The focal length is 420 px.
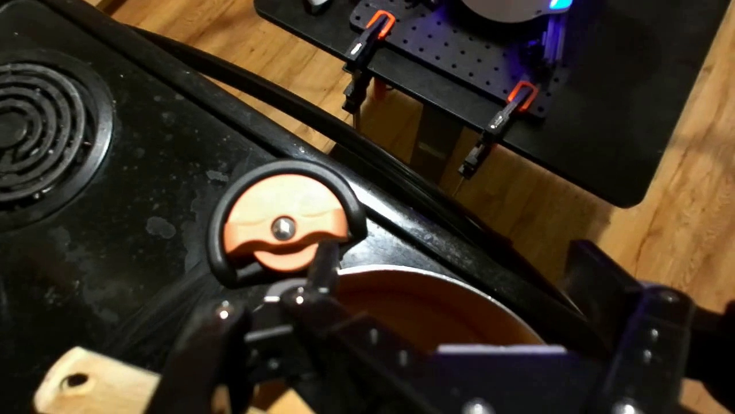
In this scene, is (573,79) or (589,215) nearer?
(573,79)

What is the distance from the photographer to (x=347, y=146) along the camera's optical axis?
1.525ft

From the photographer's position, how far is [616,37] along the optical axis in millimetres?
543

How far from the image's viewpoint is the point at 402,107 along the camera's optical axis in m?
1.41

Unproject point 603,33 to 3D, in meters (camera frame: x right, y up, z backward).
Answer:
(0.300, 0.225, -0.545)

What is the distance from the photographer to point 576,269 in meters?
0.15

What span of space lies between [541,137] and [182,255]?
421mm

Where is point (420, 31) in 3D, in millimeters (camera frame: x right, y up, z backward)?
(65, 230, -553)

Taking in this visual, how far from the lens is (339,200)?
219 mm

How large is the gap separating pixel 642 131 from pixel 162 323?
0.56m

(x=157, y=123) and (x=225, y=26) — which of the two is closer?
(x=157, y=123)

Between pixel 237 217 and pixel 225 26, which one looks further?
pixel 225 26

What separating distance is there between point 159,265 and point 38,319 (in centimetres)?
10.2

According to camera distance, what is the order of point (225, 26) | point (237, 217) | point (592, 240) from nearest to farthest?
point (237, 217), point (592, 240), point (225, 26)

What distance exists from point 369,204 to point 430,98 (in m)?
0.23

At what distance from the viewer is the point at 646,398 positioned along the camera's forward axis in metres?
0.07

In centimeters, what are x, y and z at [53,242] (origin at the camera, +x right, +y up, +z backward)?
(-27.5, -3.1, -36.5)

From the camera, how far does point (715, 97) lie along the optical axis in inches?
55.49

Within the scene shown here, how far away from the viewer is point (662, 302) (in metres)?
0.11

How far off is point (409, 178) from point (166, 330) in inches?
10.42

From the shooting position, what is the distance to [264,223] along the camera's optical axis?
20.7cm

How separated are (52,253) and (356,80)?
40.6 centimetres

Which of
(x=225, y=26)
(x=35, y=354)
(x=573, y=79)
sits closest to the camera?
(x=35, y=354)
